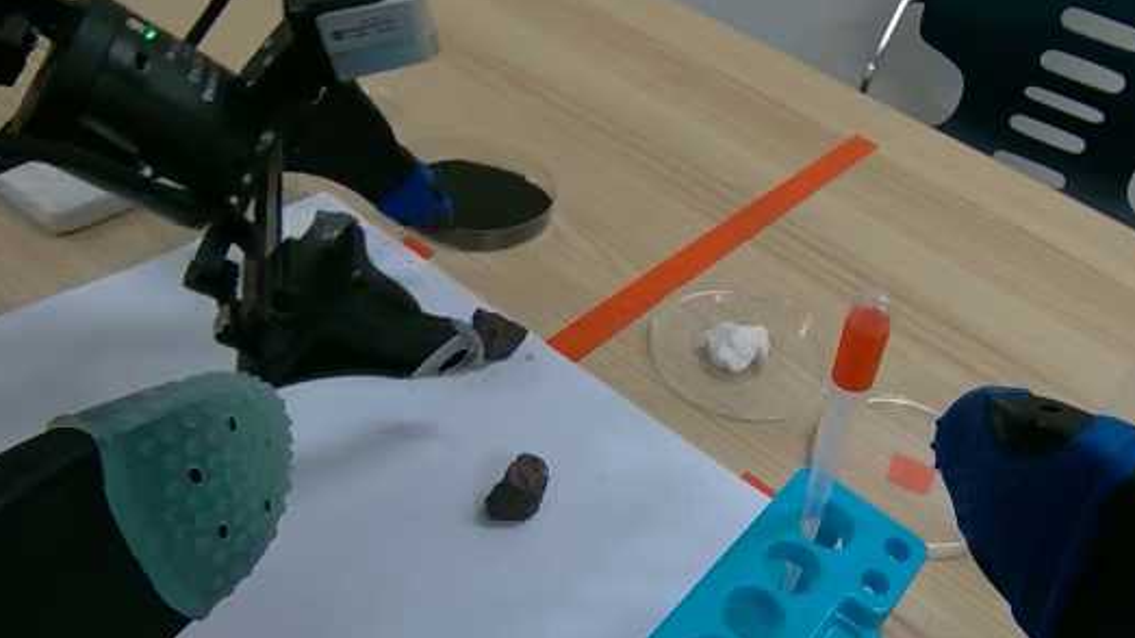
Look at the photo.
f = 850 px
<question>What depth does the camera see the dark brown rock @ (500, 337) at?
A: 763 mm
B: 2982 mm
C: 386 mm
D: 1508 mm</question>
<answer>C</answer>
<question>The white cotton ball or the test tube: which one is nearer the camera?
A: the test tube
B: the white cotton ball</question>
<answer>A</answer>
